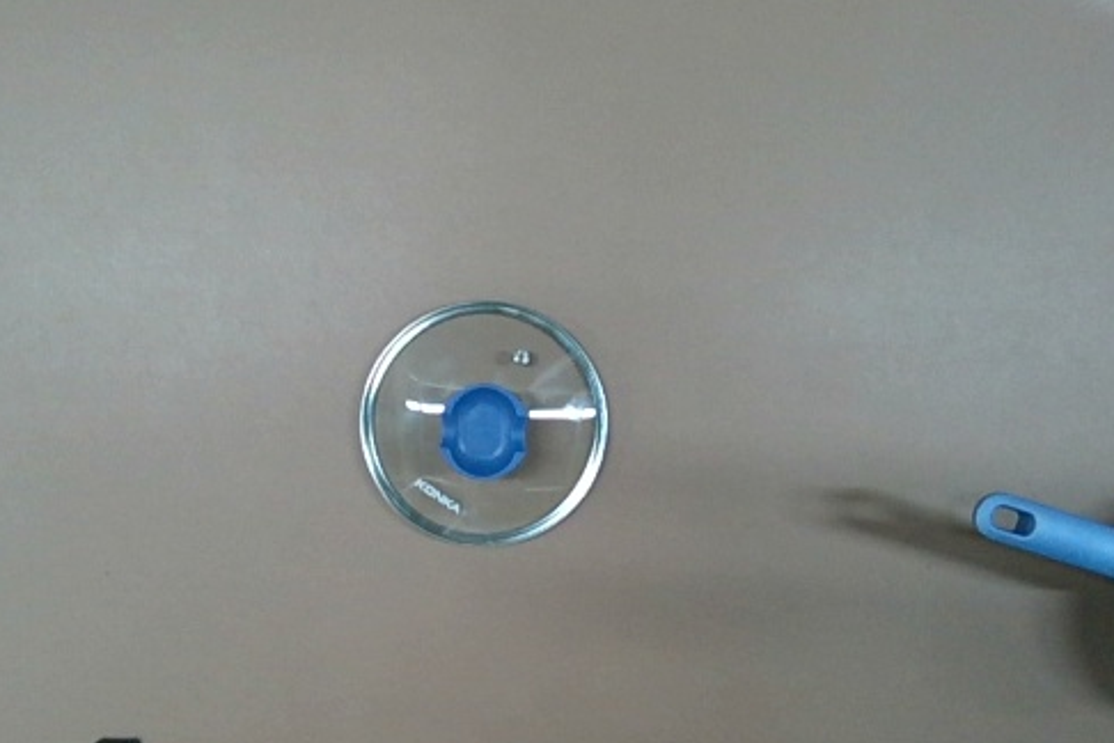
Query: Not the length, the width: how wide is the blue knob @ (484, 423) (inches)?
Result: 2.1in
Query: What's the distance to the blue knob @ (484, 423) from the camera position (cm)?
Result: 57.2cm
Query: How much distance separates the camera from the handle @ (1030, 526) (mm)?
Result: 543mm
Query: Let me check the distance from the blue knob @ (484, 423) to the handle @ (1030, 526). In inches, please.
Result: 13.5in
